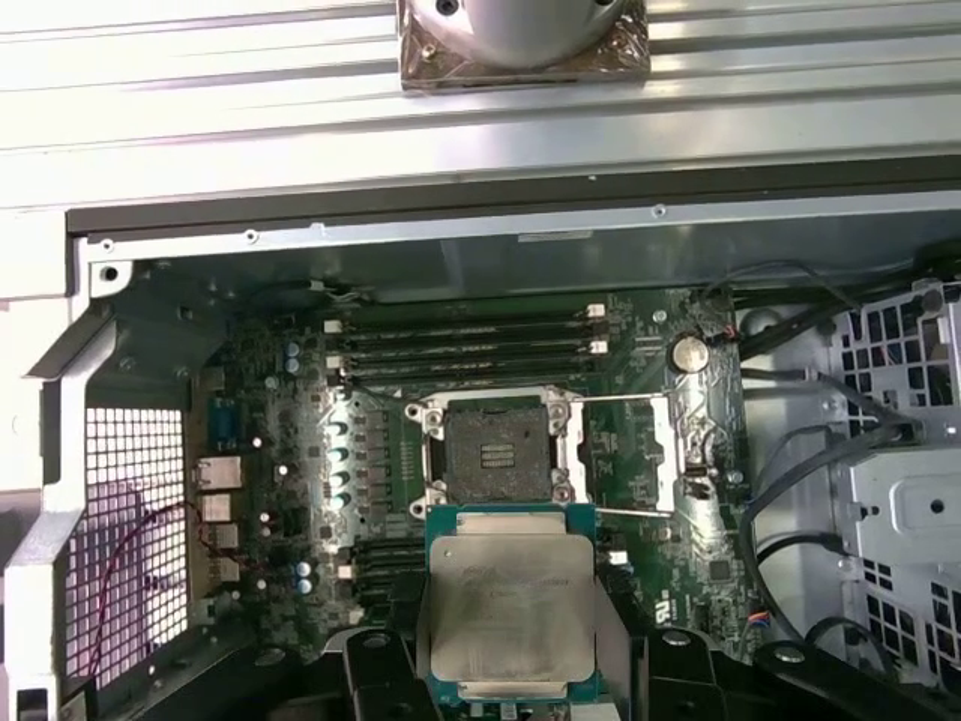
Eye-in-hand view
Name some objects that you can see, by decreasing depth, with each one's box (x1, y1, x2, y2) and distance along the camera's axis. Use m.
1. black cable: [740, 281, 911, 360]; 0.353 m
2. green computer motherboard: [206, 290, 755, 659]; 0.341 m
3. black cable: [757, 532, 844, 565]; 0.340 m
4. round silver metal device: [671, 336, 710, 374]; 0.339 m
5. black cable: [805, 616, 898, 682]; 0.320 m
6. black cable: [731, 267, 917, 309]; 0.309 m
7. black cable: [740, 368, 914, 424]; 0.309 m
8. round silver metal device: [662, 629, 691, 647]; 0.115 m
9. round silver metal device: [775, 646, 805, 664]; 0.106 m

